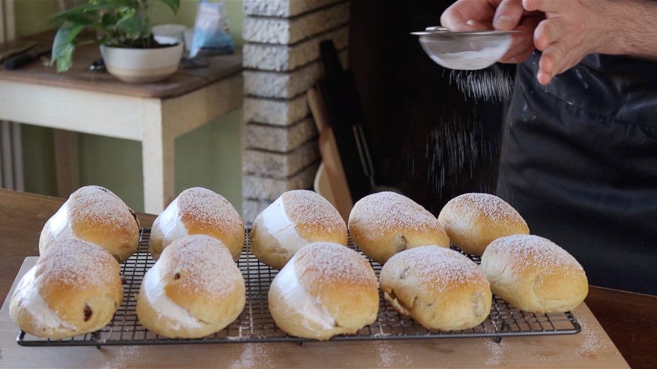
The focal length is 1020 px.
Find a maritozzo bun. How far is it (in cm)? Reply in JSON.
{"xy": [68, 291], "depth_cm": 74.3}
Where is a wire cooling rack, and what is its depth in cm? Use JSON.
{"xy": [269, 331], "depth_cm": 77.7}
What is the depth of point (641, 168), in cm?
100.0
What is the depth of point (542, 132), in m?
1.074
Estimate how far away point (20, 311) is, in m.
0.743
